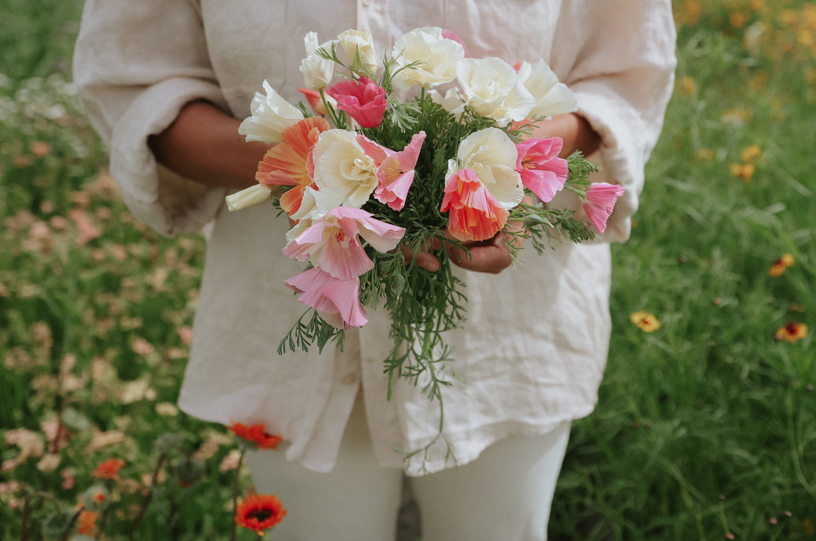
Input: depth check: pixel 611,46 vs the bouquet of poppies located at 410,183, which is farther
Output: pixel 611,46
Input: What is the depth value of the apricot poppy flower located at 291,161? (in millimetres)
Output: 778
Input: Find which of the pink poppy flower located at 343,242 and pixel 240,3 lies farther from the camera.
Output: pixel 240,3
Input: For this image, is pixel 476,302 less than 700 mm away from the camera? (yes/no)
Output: No.
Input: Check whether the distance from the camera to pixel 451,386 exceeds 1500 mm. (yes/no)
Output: No.
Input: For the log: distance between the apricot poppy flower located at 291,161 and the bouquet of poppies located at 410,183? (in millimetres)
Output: 114
